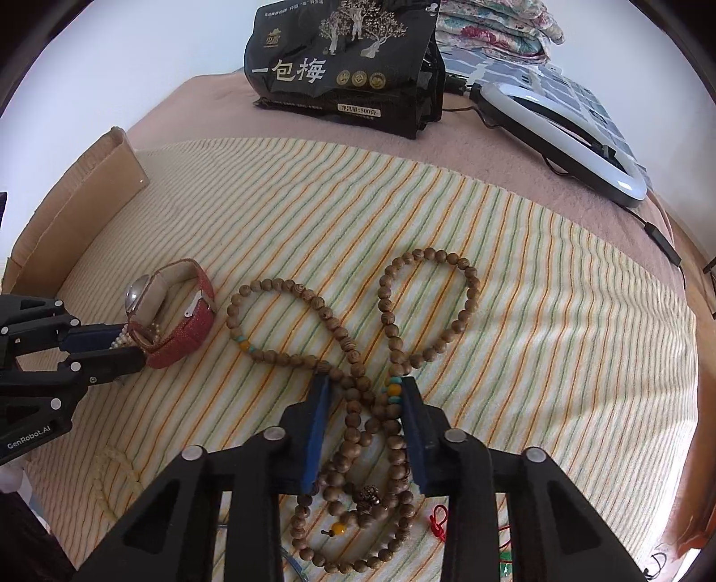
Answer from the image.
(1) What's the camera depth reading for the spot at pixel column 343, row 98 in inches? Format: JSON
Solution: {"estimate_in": 8.1}
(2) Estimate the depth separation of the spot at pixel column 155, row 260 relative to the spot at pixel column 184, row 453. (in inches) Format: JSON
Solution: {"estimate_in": 3.9}
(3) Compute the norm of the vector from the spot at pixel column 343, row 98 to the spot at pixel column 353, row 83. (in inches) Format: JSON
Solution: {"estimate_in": 0.8}
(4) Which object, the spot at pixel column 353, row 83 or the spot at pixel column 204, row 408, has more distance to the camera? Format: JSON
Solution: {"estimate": "spot at pixel column 353, row 83"}
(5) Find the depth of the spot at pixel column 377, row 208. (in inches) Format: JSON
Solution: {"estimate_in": 6.5}
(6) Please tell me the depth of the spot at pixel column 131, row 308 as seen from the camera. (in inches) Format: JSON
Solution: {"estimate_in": 4.8}
